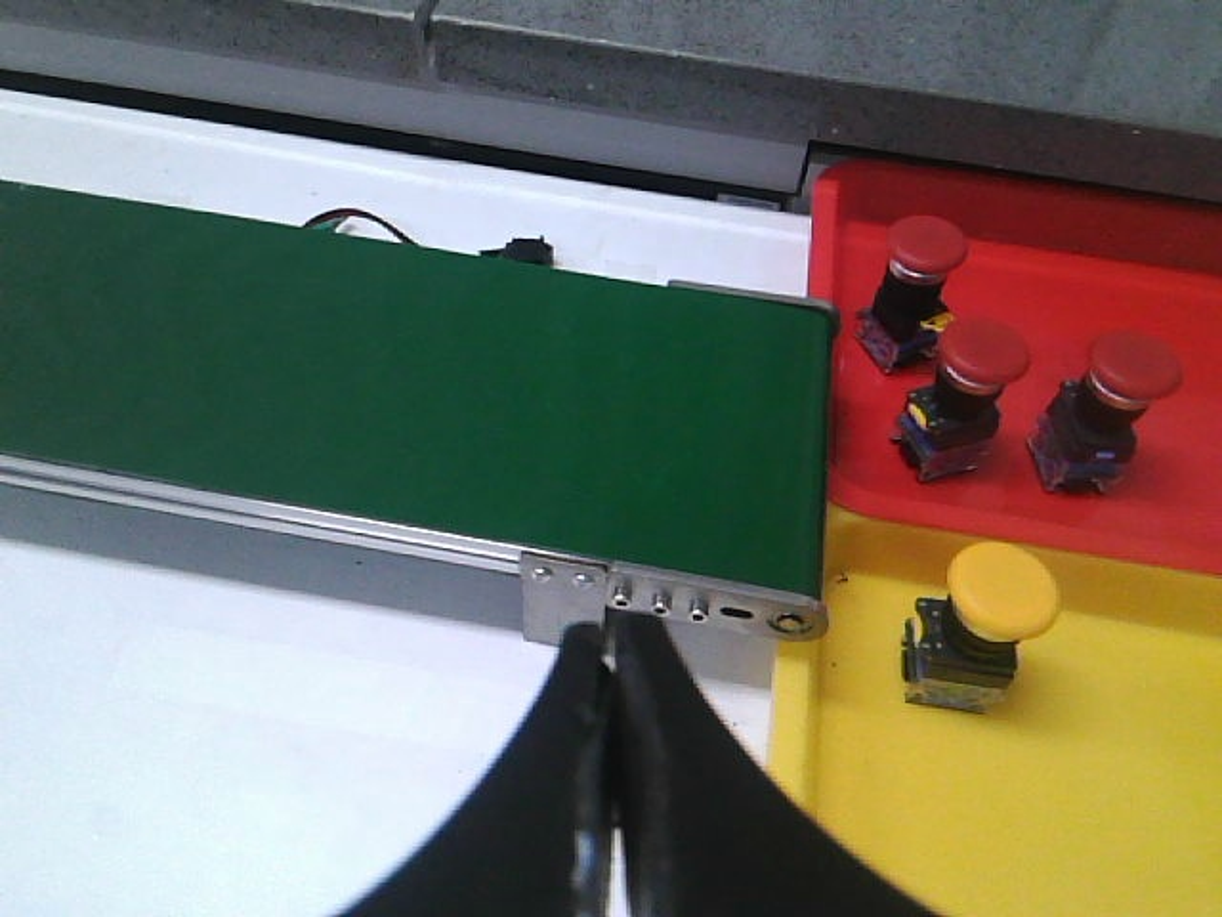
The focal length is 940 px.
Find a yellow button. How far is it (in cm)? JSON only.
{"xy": [1003, 593], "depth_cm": 33.1}
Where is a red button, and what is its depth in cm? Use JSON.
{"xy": [927, 243], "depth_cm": 44.4}
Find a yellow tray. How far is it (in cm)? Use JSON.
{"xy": [1072, 801], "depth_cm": 36.4}
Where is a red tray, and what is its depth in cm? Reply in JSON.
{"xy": [1072, 262], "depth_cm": 55.7}
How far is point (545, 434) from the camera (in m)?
0.38
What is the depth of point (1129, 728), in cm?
38.3
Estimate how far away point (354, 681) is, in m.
0.38
